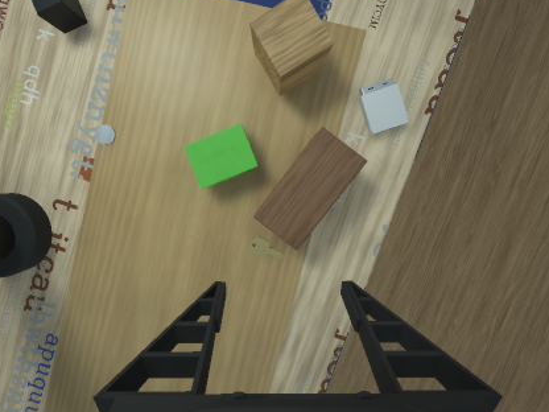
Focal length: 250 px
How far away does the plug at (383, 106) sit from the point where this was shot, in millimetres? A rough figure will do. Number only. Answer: 247
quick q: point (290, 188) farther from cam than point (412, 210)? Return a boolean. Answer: False
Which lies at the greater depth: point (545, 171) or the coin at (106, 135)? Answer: point (545, 171)
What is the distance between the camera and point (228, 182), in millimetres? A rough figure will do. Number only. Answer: 262
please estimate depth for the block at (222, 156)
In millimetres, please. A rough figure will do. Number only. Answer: 233
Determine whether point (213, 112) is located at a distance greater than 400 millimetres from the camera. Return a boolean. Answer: False
